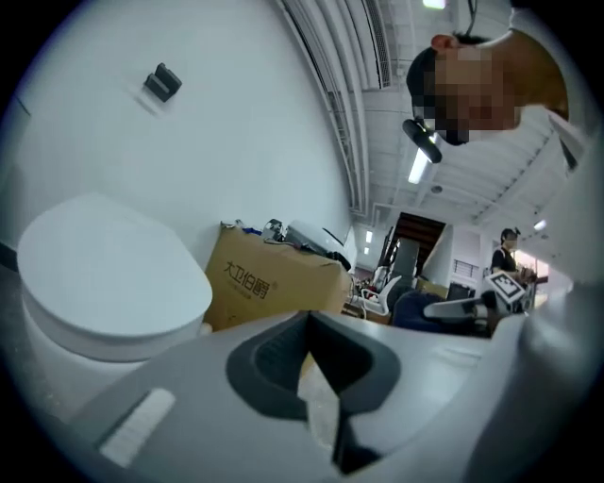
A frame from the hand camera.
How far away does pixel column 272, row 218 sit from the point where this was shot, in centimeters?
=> Approximately 131.0 cm.
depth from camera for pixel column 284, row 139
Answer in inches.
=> Maybe 44.9 in.
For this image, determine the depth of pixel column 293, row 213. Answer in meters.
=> Roughly 1.588 m from the viewpoint.
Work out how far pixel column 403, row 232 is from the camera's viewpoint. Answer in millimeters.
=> The camera is 3805 mm from pixel column 403, row 232.
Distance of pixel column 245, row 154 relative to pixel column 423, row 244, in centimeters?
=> roughly 489.8 cm
